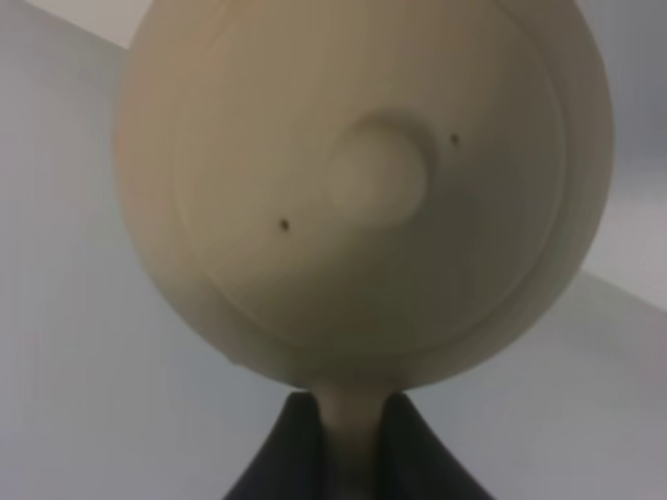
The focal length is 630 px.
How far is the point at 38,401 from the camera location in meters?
0.32

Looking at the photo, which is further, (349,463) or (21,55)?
(21,55)

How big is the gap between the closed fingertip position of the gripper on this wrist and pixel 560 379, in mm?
188

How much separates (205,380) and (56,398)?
0.08m

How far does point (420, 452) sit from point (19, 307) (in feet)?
0.89

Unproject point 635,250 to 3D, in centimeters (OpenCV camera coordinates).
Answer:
(10.7, -0.1, 23.1)

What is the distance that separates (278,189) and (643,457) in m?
0.25

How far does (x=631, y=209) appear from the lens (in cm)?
21.3

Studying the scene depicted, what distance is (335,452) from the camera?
0.345 ft

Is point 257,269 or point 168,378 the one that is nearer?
point 257,269

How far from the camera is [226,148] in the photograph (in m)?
0.10

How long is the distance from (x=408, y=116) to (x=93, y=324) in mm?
252

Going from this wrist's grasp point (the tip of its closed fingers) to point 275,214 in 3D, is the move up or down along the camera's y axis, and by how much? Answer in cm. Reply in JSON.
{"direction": "up", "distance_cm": 3.7}

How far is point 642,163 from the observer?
19.3cm

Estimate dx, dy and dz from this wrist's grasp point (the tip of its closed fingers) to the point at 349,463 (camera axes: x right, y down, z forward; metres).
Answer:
(-0.002, 0.004, -0.019)

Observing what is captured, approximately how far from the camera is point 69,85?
0.29 metres

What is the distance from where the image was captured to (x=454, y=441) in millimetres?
289

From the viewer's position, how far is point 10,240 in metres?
0.30

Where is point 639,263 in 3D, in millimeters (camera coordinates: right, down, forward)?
(111, 3, 237)

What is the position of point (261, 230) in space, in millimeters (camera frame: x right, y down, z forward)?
(-13, -4, 106)

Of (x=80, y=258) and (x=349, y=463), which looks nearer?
(x=349, y=463)

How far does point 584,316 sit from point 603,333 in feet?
0.04

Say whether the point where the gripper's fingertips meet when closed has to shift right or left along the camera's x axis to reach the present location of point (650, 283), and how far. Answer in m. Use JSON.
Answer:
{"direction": "right", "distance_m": 0.116}

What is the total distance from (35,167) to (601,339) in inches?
10.59

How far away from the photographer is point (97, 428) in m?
0.32
